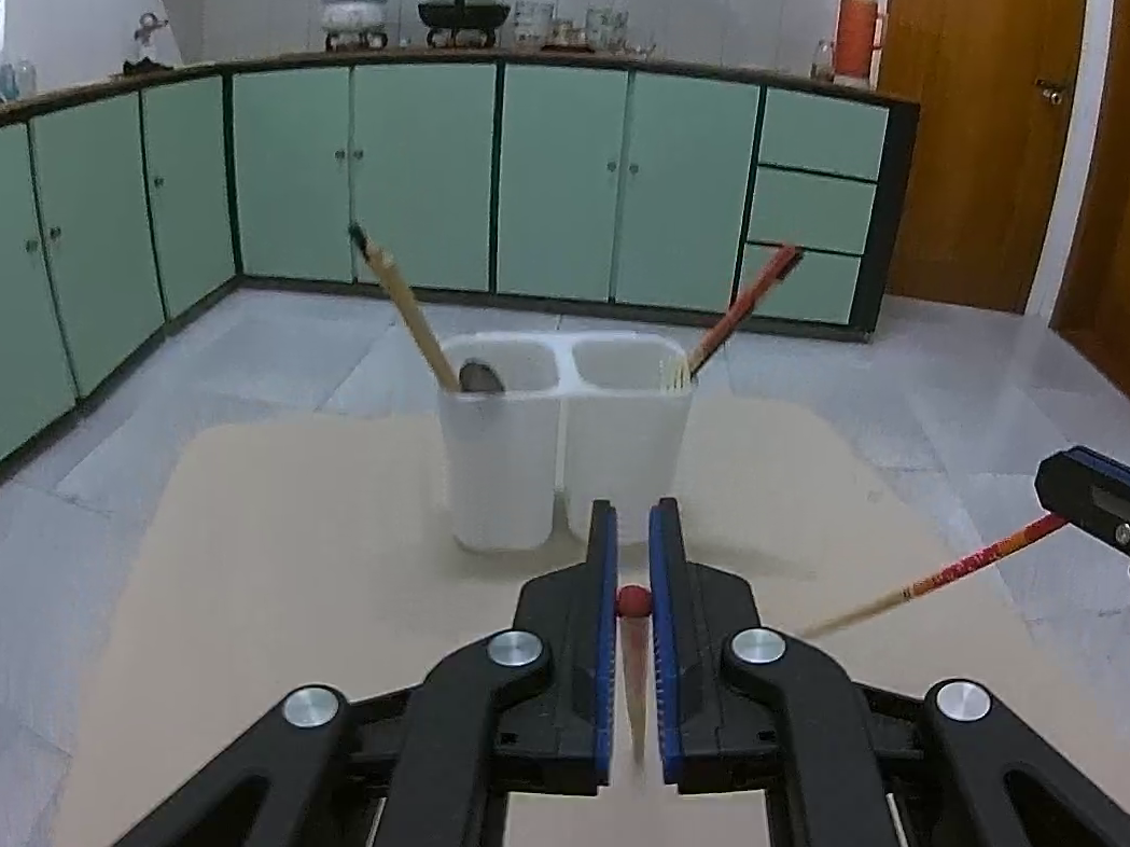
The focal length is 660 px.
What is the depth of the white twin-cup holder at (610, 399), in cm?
39.1
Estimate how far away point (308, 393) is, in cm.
147.9
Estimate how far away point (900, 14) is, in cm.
204.5
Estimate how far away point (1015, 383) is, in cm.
189.5
